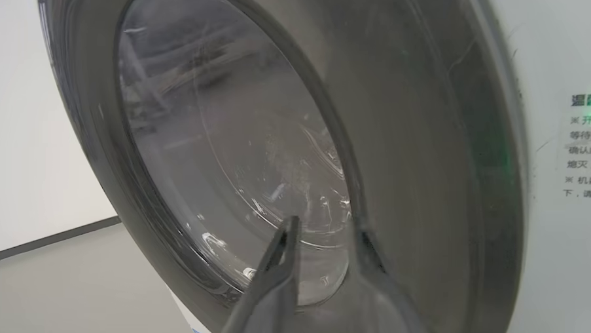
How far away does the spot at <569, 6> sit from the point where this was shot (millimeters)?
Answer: Approximately 119 mm.
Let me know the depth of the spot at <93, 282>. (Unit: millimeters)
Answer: Approximately 1242 mm.
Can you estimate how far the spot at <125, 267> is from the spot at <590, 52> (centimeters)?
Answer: Approximately 148.6 cm.
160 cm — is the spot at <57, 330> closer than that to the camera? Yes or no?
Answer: Yes.
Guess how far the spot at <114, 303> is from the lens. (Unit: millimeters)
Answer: Approximately 1088 mm.
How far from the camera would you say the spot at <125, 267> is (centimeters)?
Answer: Approximately 128.7 cm.
